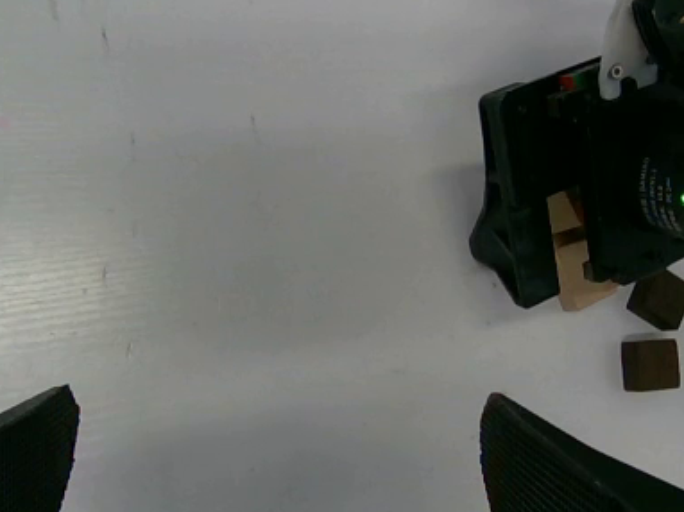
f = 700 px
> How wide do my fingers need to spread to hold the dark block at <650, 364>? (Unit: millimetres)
33 mm
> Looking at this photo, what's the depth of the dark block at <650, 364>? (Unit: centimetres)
41.2 cm
